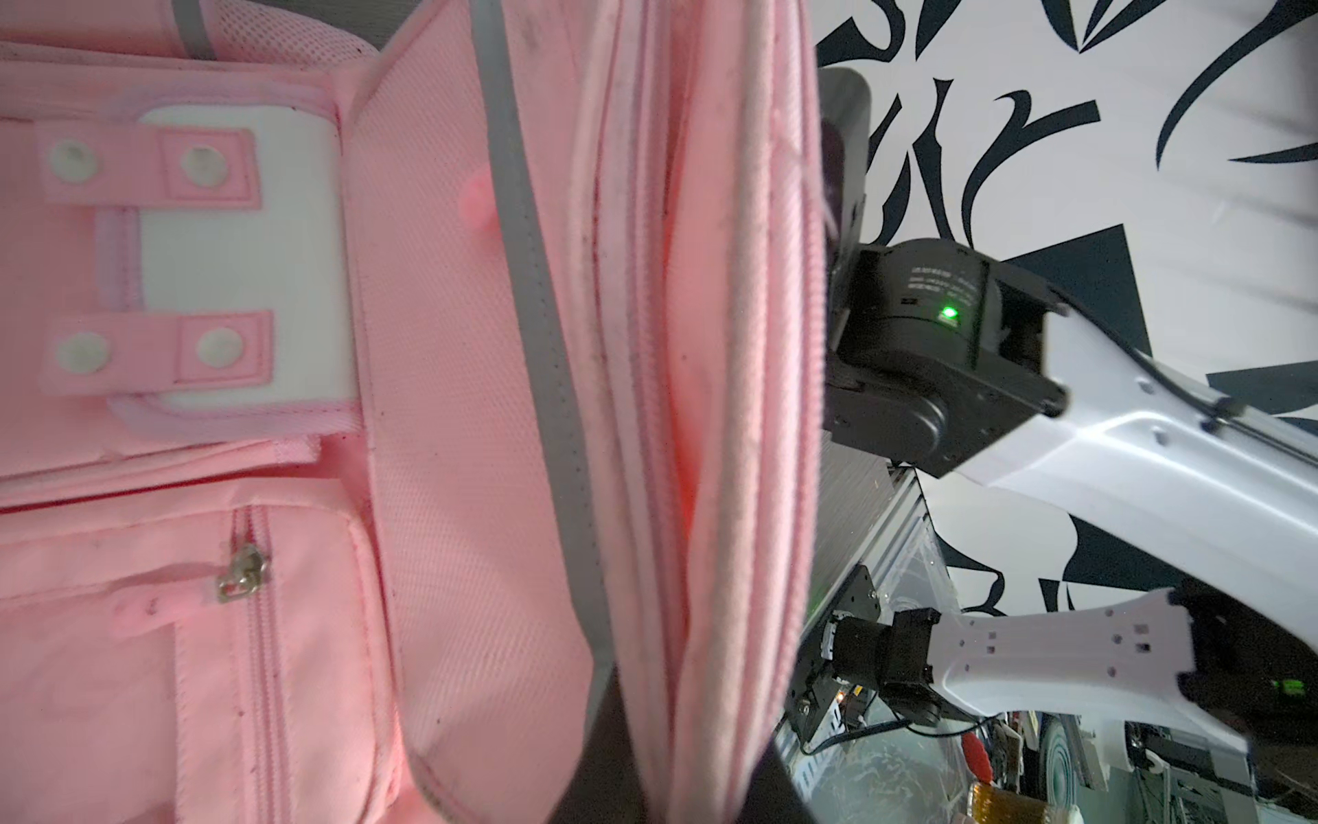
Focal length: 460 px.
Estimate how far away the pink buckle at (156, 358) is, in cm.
15.1
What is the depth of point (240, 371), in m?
0.163
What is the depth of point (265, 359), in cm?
16.6
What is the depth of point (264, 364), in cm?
16.6
